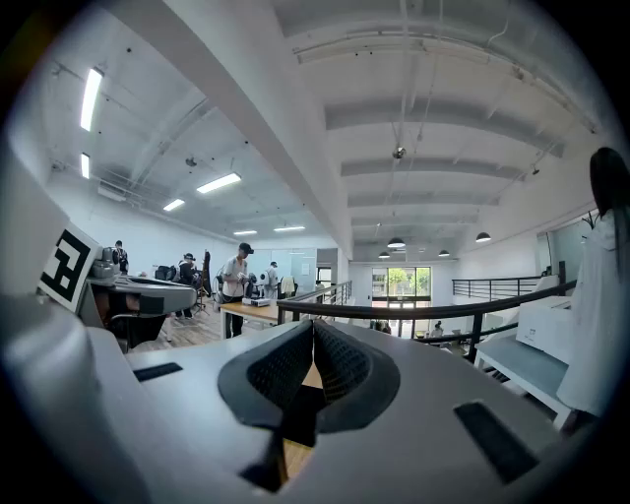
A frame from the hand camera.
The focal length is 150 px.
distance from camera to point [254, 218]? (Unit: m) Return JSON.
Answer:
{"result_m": 5.88}
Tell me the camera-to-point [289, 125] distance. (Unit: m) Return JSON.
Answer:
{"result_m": 1.06}
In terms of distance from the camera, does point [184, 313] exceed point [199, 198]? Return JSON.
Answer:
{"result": false}
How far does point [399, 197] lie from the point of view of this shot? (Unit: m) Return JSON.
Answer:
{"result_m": 4.06}
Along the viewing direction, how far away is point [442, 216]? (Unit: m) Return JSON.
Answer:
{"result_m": 4.62}
